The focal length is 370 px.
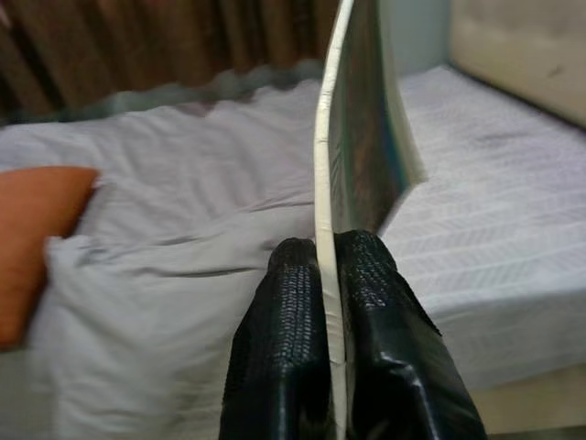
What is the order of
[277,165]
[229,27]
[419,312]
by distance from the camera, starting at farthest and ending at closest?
[229,27] → [277,165] → [419,312]

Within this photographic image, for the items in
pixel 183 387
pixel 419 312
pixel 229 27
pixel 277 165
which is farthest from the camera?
pixel 229 27

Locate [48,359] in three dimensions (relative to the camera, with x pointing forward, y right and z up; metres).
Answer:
(0.485, -0.328, -0.186)

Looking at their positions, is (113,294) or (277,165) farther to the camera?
(277,165)

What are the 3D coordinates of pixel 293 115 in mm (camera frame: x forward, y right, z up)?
(1026, -9, 286)

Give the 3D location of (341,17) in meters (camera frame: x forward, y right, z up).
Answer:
(0.110, 0.013, 0.060)

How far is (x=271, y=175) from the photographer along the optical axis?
77.7 cm

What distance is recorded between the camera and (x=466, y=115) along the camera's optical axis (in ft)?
2.952

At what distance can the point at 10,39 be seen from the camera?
1039mm

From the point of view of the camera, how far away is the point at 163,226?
697mm

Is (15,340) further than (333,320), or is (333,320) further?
(15,340)

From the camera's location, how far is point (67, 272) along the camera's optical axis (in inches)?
19.69

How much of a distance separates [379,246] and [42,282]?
62.5 centimetres

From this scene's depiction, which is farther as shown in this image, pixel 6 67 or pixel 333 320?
pixel 6 67

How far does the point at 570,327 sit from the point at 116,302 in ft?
2.019

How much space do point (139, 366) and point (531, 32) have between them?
3.232 feet

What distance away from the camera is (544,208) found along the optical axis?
1.898 feet

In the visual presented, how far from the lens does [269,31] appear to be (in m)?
1.060

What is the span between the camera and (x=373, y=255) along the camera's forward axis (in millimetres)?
74

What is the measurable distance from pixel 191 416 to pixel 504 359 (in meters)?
0.448

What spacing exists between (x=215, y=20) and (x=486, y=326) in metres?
1.049

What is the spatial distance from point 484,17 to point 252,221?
842mm

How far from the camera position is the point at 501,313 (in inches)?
19.14
